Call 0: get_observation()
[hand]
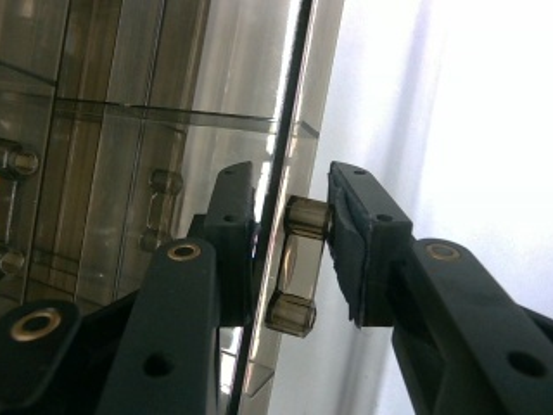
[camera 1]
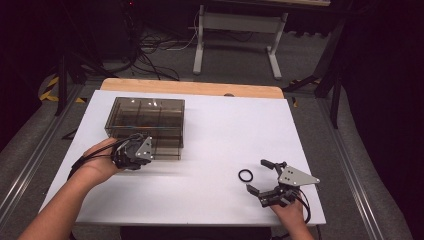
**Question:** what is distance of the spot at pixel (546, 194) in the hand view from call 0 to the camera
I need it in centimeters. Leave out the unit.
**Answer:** 13.2

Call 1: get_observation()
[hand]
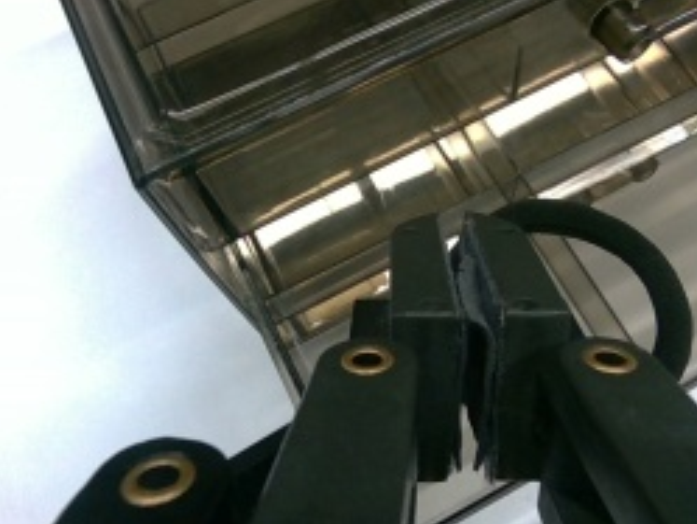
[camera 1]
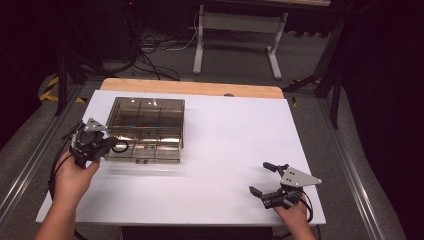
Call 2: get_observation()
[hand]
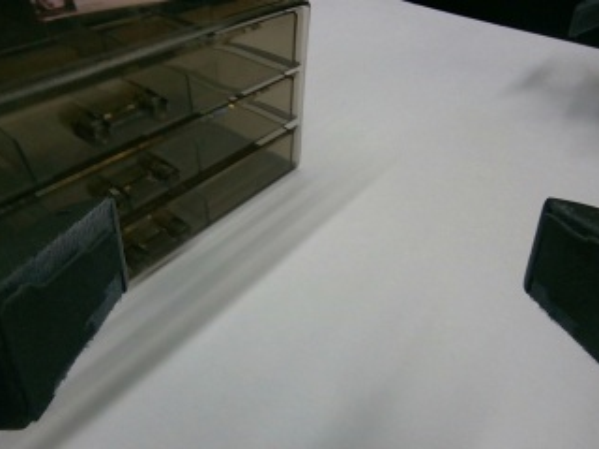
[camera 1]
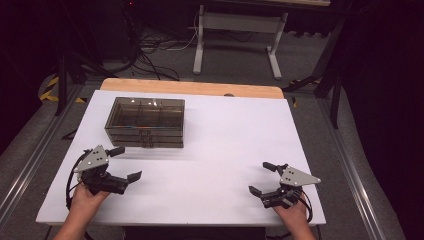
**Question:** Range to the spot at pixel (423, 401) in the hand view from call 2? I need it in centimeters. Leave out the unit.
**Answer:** 16.7

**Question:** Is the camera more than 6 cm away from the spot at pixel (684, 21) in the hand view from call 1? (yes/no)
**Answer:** Yes.

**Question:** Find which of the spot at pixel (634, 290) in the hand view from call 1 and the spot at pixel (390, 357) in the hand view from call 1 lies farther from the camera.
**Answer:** spot at pixel (634, 290) in the hand view from call 1

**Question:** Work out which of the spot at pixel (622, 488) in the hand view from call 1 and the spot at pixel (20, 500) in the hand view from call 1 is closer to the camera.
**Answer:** spot at pixel (622, 488) in the hand view from call 1

